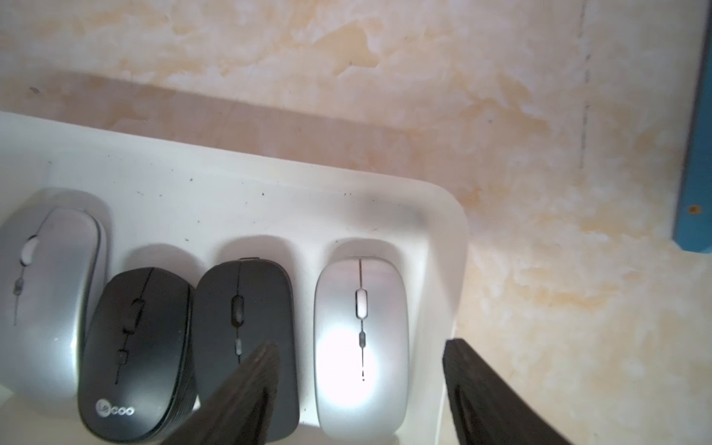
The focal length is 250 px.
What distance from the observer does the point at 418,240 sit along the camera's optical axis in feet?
0.554

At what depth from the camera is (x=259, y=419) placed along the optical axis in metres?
0.082

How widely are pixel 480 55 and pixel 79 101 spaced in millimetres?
265

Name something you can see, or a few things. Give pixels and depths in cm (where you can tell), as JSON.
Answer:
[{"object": "flat matte black mouse", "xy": [242, 309], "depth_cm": 14.3}, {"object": "glossy silver oval mouse", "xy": [46, 292]}]

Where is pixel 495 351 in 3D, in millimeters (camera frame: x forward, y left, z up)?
(174, -98, -86)

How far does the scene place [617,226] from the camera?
175 millimetres

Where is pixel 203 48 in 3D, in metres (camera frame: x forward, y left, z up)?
(0.162, 0.100, 0.105)

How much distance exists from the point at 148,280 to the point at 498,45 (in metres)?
0.262

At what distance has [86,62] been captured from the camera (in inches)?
6.30

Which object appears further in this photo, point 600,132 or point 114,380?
point 600,132

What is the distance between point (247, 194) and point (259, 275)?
5.2 cm

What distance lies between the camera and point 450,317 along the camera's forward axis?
135mm

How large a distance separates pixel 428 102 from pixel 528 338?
16.8 cm

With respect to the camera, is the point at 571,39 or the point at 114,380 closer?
the point at 114,380

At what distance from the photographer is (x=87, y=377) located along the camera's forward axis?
0.445 ft

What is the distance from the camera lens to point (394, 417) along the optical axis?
0.154 meters

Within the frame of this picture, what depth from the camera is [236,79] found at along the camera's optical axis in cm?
16.4
